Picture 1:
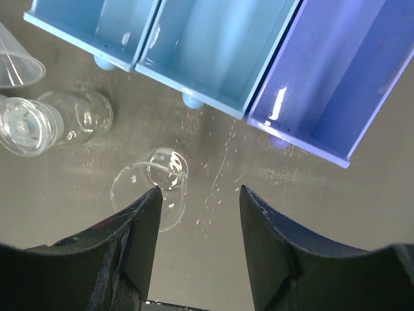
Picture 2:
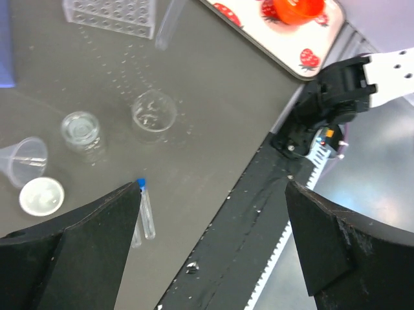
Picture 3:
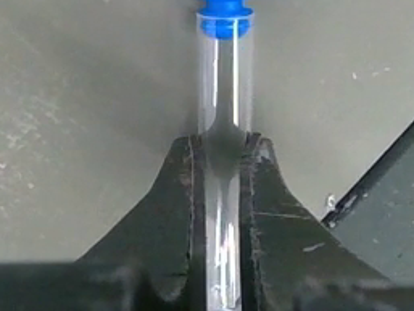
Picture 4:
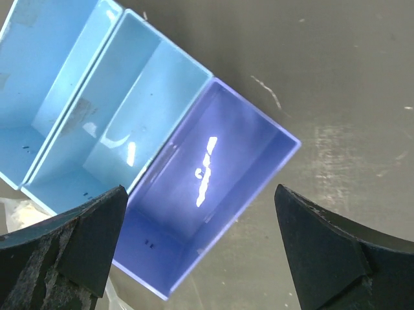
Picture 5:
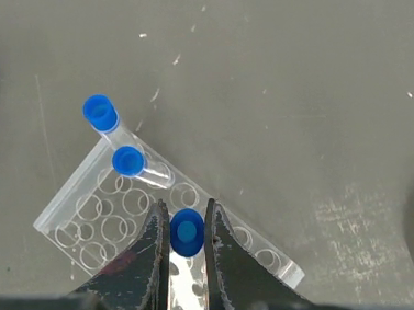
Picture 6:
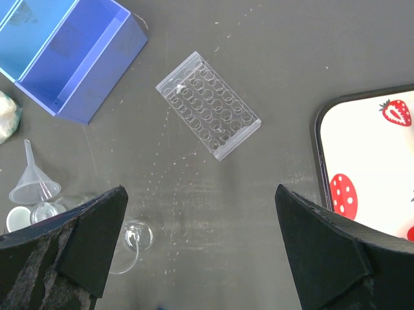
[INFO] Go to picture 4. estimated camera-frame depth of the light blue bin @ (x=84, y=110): 20.4 cm
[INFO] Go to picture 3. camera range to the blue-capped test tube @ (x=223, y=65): 14.2 cm
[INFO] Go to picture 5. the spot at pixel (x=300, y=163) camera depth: 26.4 cm
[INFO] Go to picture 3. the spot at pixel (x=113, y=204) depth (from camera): 15.9 cm
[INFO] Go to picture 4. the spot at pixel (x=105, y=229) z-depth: 11.7 cm
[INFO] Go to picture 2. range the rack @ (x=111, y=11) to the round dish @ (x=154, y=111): 18.7 cm
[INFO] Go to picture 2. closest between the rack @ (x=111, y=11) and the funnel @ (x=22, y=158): The funnel
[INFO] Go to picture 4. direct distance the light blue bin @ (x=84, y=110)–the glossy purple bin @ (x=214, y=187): 13.7 cm
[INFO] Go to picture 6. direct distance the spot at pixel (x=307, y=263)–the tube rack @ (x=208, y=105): 29.0 cm
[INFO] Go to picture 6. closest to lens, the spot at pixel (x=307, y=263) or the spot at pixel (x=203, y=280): The spot at pixel (x=307, y=263)
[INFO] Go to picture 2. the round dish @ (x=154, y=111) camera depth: 40.8 cm
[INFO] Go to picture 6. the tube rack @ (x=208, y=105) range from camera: 36.7 cm
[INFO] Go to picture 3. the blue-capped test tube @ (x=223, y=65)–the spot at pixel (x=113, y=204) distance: 4.5 cm
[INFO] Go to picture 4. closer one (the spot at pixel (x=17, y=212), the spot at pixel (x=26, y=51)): The spot at pixel (x=26, y=51)
